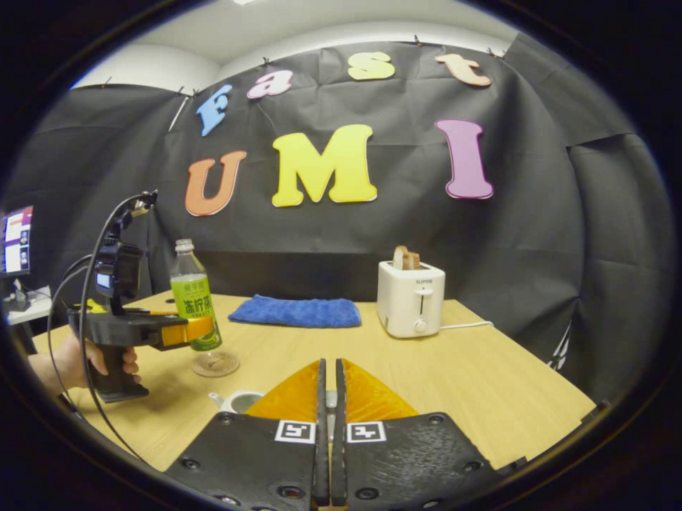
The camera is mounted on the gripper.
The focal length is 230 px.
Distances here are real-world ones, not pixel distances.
The distance of the point at (345, 331) from the point at (332, 358) is about 13.0 cm.
The z-distance from the camera to the point at (345, 331) is 50.6 cm.
The estimated distance from the point at (441, 418) to the point at (310, 376) is 8.2 cm.
